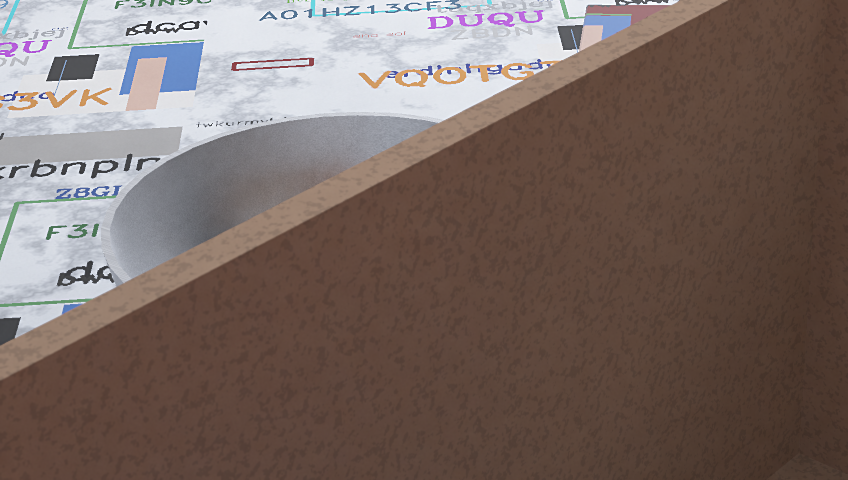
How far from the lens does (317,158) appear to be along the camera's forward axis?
0.671 metres

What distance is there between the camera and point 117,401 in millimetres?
341

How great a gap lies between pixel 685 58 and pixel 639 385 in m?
0.090

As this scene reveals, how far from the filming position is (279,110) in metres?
0.816

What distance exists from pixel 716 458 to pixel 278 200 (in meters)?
0.214

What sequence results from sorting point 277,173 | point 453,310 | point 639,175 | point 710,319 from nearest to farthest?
point 453,310 < point 639,175 < point 710,319 < point 277,173

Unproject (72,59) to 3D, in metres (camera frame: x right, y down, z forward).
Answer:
(-0.171, -0.088, 0.879)

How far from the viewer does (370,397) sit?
398 mm

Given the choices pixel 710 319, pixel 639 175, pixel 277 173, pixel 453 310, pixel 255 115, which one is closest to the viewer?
pixel 453 310

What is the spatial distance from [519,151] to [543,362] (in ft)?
0.200

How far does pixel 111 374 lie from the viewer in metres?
0.338

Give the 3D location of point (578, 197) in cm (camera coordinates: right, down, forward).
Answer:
(3.7, -1.0, 43.4)

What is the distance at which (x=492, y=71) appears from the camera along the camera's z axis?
842mm

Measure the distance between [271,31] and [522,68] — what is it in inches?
5.33

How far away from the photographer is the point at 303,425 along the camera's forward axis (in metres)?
0.384

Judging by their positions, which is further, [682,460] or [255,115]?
[255,115]

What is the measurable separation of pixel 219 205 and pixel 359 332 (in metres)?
0.279

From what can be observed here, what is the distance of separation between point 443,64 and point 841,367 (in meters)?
0.353

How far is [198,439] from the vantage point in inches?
14.21

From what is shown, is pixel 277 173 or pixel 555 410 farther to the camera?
pixel 277 173

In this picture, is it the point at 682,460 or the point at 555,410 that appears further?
the point at 682,460

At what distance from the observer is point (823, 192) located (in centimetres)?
52.0

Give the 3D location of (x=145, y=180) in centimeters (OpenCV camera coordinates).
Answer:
(-9.7, -2.1, 63.1)
